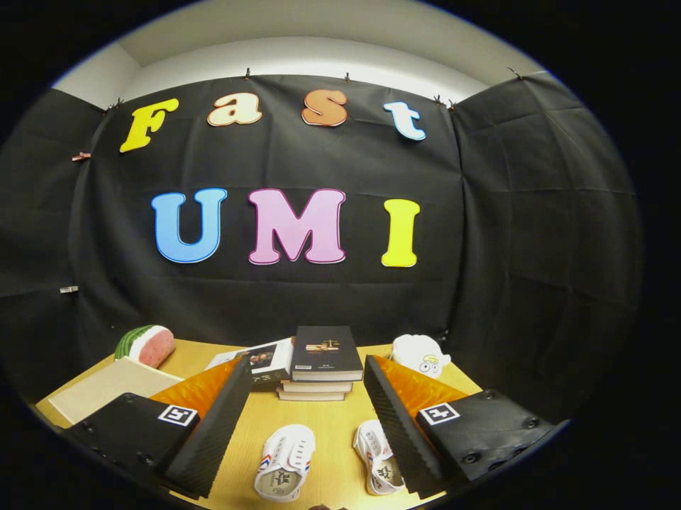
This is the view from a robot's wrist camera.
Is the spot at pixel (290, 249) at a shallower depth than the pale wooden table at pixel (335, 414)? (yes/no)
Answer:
No
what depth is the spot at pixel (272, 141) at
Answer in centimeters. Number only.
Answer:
77.4
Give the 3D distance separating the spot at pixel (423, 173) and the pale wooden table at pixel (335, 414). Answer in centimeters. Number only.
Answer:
105.8
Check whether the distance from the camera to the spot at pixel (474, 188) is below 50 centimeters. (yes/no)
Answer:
No
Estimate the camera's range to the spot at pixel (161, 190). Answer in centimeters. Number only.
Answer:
68.6
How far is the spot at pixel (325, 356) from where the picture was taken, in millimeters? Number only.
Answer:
492
